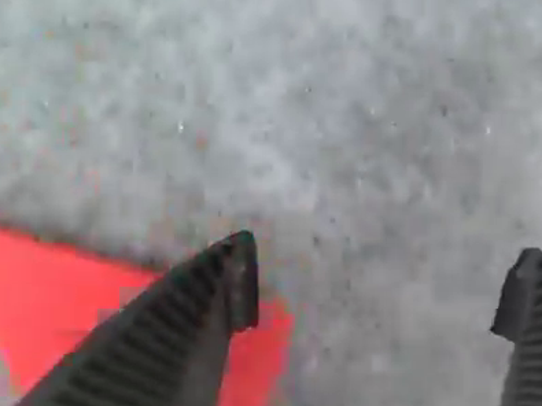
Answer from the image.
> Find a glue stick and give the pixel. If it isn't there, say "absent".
absent
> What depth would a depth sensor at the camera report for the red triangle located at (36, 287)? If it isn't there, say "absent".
11.1 cm
